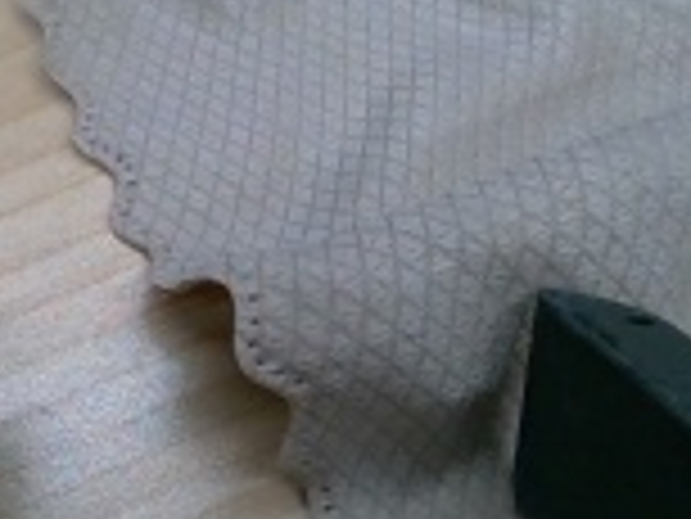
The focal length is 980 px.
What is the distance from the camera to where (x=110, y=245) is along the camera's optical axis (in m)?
0.120

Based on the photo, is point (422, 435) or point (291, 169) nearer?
point (422, 435)

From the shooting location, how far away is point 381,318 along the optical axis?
0.091m

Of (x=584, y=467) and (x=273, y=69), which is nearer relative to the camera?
(x=584, y=467)

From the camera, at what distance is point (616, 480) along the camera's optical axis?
3.22 inches

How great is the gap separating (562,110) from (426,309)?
61 mm

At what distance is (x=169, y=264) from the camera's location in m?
0.120

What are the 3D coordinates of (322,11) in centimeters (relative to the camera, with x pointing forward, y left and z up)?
(14.9, 0.4, 3.7)

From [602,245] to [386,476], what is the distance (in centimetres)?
3.0

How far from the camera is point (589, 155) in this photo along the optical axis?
104 millimetres

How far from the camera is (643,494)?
7.8 cm

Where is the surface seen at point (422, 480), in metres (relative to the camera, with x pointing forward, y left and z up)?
(0.097, -0.007, -0.021)

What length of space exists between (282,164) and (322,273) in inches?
1.72

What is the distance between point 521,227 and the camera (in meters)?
0.097

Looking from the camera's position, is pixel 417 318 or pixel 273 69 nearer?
pixel 417 318

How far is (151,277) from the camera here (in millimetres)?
119

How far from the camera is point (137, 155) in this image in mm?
128

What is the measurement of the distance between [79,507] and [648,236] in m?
0.064

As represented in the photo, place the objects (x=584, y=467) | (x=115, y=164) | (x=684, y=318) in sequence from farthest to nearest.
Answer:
1. (x=115, y=164)
2. (x=684, y=318)
3. (x=584, y=467)

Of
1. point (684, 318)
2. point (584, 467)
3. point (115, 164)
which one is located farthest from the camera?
point (115, 164)

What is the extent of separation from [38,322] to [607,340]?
63 mm

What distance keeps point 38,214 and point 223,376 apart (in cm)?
3.2

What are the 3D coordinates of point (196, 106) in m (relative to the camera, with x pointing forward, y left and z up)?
(0.135, 0.021, 0.021)
